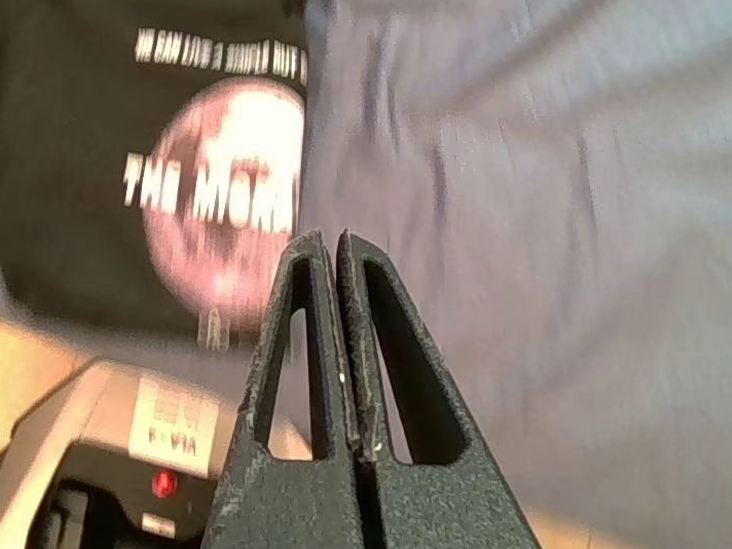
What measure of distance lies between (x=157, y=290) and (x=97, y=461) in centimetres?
44.5

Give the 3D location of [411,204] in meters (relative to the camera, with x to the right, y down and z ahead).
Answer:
(0.025, -0.041, 0.390)

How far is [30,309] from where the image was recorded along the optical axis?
41.0 cm

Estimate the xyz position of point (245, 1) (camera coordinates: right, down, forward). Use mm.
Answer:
(-71, -161, 377)

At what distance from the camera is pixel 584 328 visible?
0.37 meters

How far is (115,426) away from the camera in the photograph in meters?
0.74

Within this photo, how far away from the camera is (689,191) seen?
1.208ft

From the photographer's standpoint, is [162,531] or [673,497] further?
[162,531]

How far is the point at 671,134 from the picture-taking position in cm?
37.3

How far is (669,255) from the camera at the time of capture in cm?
36.7

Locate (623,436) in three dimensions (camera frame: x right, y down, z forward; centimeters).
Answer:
(13.2, 8.4, 36.5)

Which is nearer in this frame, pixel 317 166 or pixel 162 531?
pixel 317 166

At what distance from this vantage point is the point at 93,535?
0.77m

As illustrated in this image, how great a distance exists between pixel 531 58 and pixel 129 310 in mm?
281

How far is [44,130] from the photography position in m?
0.40

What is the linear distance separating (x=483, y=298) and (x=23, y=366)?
909mm

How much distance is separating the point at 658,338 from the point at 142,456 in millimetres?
570

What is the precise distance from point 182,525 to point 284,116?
0.52 m

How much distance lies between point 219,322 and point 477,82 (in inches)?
8.11

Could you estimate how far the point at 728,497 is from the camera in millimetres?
359

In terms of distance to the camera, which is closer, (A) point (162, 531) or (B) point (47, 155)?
(B) point (47, 155)
